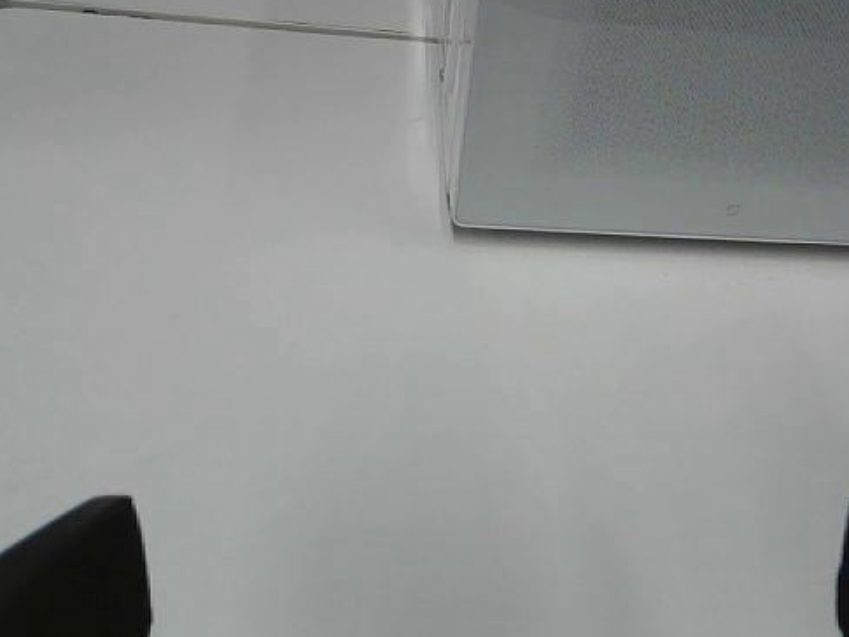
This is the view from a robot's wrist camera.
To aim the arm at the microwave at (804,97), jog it 17.6 centimetres right and 2.3 centimetres up.
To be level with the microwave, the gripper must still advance 39.5 centimetres.
